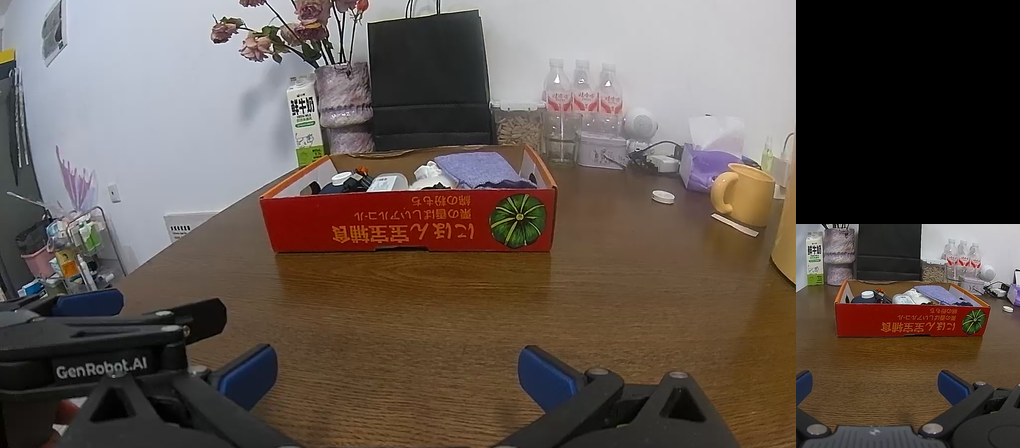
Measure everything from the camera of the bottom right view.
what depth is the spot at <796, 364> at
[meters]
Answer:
0.29 m.
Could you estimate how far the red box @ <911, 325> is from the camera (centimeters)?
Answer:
39 cm.
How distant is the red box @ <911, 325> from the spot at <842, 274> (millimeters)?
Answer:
511 mm.
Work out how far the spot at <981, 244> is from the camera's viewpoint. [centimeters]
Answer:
86 cm.
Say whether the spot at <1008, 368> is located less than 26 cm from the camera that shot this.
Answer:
No.
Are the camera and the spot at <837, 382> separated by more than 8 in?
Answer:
Yes.
